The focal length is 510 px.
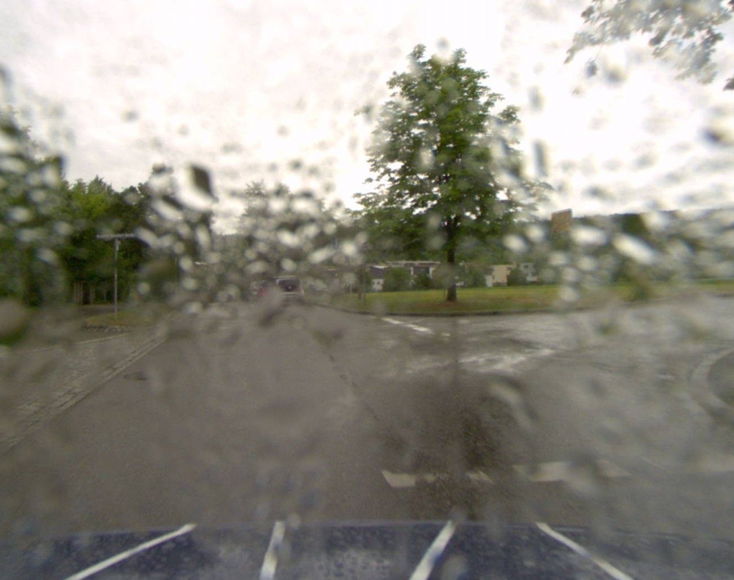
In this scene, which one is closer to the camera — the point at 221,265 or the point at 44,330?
the point at 44,330

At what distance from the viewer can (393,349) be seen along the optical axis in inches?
415

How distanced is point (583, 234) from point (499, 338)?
6.46 metres

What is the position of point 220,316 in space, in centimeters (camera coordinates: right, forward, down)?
(-623, 2051, 109)

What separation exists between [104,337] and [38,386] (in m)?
6.65

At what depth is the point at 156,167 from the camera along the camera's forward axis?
78.7 ft

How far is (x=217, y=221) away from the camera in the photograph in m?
25.5

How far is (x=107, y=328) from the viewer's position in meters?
13.8

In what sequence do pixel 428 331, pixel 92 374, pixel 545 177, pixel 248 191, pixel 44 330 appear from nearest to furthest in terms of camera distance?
1. pixel 92 374
2. pixel 428 331
3. pixel 44 330
4. pixel 545 177
5. pixel 248 191

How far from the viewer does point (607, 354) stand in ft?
31.6

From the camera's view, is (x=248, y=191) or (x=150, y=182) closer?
(x=150, y=182)

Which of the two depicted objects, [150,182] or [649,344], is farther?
[150,182]

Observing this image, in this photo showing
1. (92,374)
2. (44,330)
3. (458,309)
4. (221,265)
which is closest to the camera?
(92,374)

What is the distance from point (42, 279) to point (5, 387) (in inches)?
671

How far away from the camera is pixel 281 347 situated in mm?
10776

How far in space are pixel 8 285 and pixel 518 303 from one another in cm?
1990

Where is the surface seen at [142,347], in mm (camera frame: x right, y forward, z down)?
(-5300, 11227, 1343)

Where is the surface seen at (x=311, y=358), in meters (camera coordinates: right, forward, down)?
(-1.11, 9.51, 1.26)

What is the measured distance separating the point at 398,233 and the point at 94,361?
1111 cm

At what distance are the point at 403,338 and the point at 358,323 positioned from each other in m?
3.70

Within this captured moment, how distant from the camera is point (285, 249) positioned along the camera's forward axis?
3913cm

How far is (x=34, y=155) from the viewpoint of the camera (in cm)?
2032

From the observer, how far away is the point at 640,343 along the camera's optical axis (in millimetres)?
10713
